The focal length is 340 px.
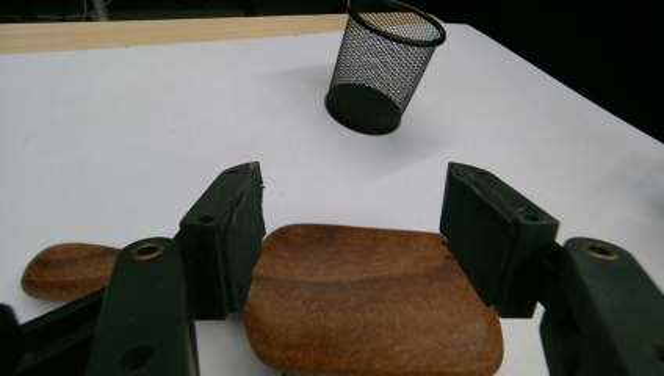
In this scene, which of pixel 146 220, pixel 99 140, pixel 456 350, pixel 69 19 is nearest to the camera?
pixel 456 350

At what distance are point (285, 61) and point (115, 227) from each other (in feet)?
0.859

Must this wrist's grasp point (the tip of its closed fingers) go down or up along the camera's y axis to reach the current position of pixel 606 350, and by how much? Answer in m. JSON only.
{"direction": "down", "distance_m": 0.022}

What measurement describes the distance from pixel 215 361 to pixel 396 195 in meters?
0.182

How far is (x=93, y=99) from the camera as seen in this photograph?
275 millimetres

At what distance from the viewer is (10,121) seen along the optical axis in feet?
0.786

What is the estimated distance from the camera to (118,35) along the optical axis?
376 millimetres

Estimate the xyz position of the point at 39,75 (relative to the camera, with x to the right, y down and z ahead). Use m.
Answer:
(-0.241, -0.093, 0.278)

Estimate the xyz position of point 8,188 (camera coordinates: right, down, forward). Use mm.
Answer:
(-198, 0, 207)

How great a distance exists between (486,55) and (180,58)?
47.4cm

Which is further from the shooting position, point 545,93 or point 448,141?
point 545,93

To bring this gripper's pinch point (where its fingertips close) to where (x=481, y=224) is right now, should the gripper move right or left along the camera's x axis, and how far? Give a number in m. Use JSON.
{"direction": "right", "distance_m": 0.029}

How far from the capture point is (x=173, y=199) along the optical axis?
0.231 m

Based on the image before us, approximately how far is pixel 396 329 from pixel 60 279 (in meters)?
0.163

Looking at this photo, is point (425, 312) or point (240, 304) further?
point (425, 312)

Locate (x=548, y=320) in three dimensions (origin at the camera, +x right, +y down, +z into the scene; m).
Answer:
(0.046, 0.028, 0.072)

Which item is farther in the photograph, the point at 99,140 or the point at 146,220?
the point at 99,140

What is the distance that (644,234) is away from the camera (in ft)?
1.114

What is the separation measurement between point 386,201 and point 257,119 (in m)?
0.137

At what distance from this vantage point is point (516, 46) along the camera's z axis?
703mm

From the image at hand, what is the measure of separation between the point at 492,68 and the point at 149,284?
58.7 centimetres

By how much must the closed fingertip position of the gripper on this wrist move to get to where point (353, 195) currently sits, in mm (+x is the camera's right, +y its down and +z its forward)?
(7, 3, 164)

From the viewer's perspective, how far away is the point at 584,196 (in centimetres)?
35.8

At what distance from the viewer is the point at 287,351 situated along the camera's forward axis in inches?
6.07

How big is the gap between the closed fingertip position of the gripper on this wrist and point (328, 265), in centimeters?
7.8

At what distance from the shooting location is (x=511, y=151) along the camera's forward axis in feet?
1.252

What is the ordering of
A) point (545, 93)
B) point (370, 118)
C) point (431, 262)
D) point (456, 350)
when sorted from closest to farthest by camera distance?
point (456, 350) → point (431, 262) → point (370, 118) → point (545, 93)
